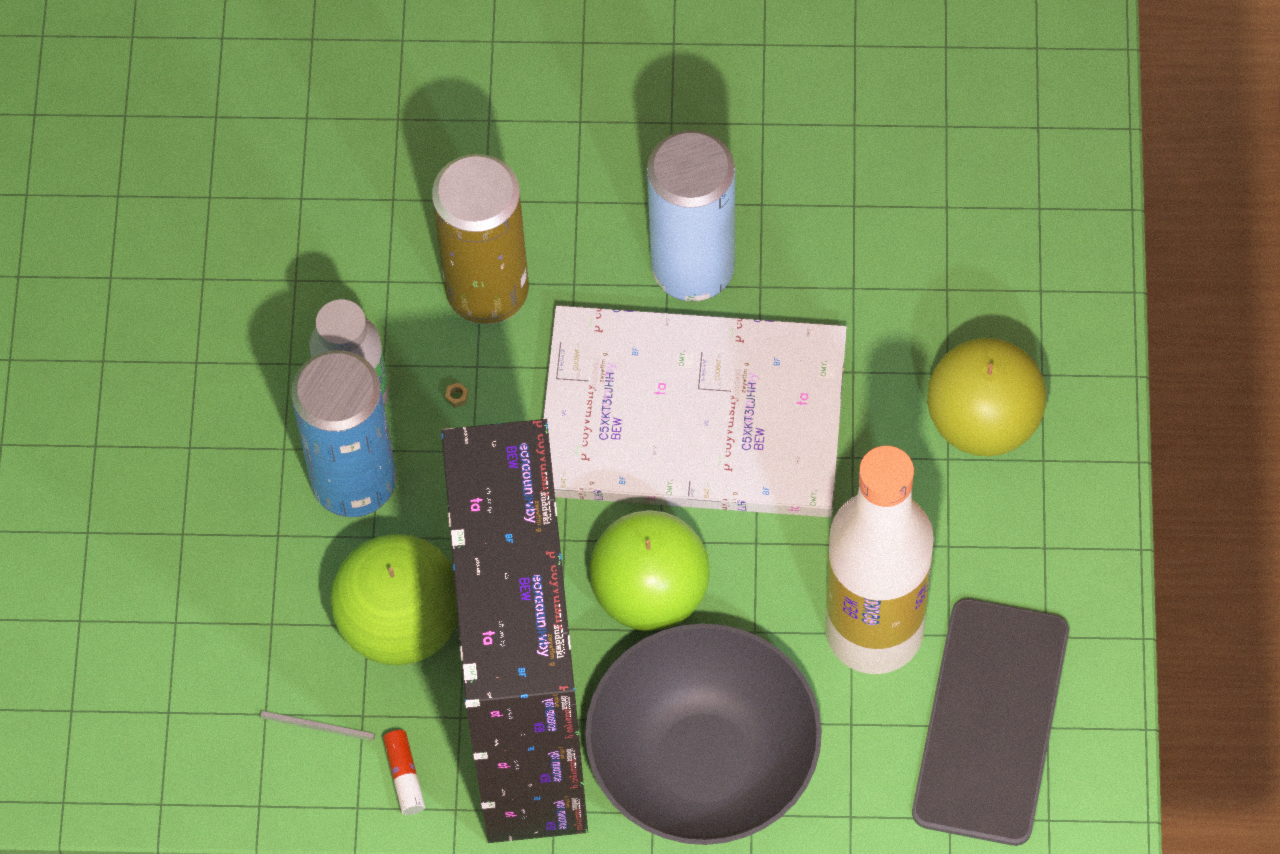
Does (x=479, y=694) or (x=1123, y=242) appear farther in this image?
(x=1123, y=242)

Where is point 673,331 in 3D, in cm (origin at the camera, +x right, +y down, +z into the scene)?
(2.1, -6.0, 263.2)

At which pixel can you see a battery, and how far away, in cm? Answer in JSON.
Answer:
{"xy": [404, 772], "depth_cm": 250.9}

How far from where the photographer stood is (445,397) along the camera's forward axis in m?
2.62

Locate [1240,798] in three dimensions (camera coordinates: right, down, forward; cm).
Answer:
(48.0, 29.7, 335.8)

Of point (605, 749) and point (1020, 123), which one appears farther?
point (1020, 123)

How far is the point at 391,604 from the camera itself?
2.50 metres

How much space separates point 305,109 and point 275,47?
51mm

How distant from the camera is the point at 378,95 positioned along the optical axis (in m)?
2.72

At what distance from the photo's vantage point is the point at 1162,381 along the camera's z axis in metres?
3.52

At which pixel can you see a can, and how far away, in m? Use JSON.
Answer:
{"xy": [344, 433], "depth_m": 2.483}

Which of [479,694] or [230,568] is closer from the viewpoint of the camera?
[479,694]

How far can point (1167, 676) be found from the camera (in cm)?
340.4

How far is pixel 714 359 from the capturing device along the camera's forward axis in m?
2.62

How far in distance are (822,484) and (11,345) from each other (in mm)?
521

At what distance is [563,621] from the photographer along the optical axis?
2315mm

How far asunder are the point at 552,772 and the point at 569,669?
0.12 meters

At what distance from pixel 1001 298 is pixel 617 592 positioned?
332 mm

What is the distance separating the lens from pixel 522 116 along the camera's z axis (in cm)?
271.5
